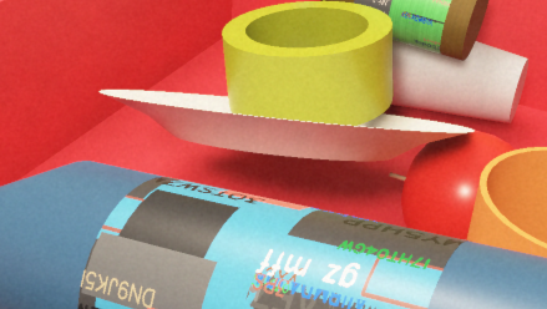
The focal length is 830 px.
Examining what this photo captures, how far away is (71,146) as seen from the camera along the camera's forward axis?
0.551m

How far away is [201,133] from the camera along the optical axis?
0.400 m

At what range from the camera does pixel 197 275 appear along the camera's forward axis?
25.1cm

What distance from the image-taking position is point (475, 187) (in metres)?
0.426

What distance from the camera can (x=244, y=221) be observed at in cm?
26.1

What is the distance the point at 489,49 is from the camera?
0.582 meters

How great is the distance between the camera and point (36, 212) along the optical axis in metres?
0.285

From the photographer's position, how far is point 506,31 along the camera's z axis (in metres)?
0.622
